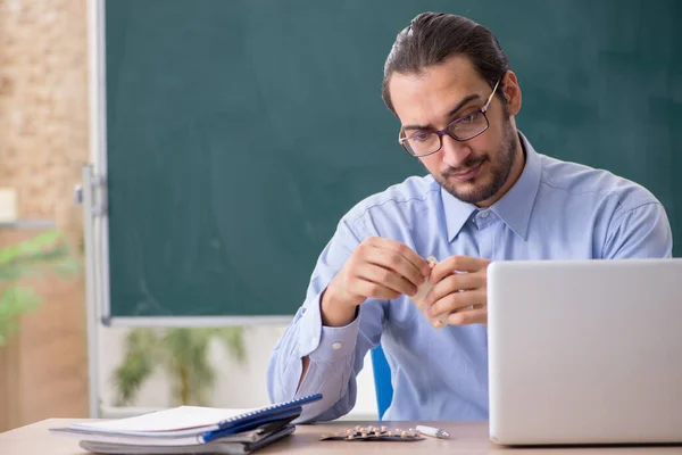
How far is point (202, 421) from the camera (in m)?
1.738
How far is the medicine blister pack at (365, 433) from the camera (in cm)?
179.3
